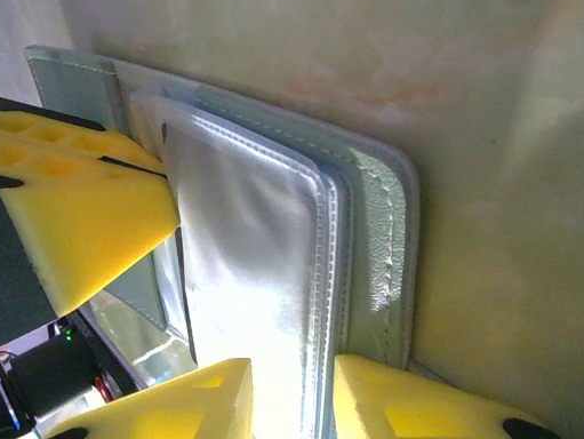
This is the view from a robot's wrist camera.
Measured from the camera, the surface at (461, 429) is 0.065 m away.
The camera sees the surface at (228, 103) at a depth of 0.091 m.
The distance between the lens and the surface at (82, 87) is 0.141 m.
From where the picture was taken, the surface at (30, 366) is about 0.377 m away.
